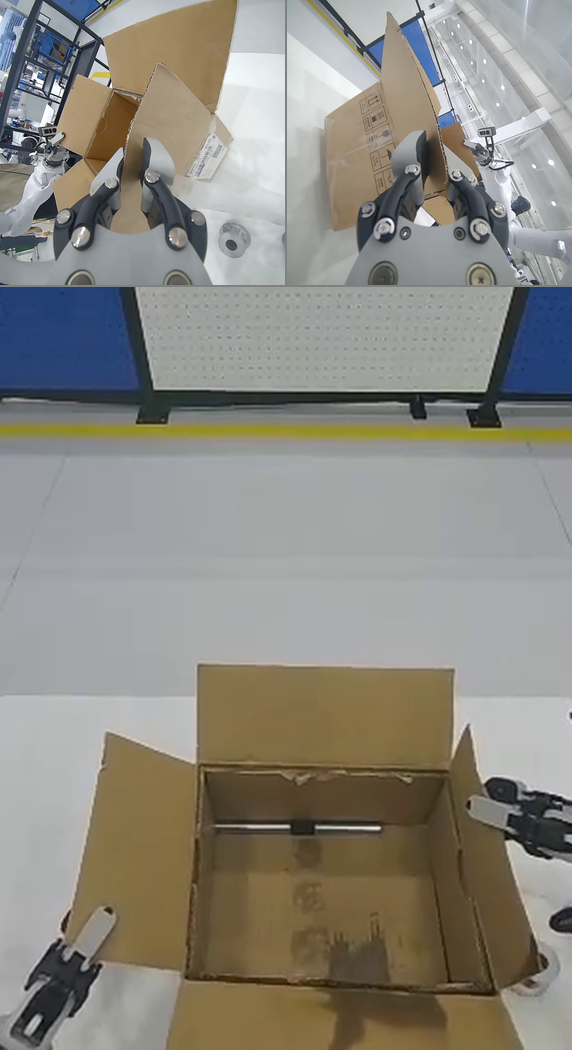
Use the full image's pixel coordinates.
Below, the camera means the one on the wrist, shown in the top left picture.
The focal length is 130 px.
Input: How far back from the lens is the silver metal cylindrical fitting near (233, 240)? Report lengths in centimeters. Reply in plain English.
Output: The silver metal cylindrical fitting near (233, 240) is at a depth of 24 cm.
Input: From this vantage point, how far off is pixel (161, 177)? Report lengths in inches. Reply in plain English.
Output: Looking through the camera, pixel (161, 177) is about 3 in away.
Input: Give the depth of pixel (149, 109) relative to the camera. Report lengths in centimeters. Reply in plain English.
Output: Looking through the camera, pixel (149, 109) is about 11 cm away.
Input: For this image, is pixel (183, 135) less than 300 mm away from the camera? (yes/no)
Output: yes
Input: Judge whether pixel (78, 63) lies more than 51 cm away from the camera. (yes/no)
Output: yes
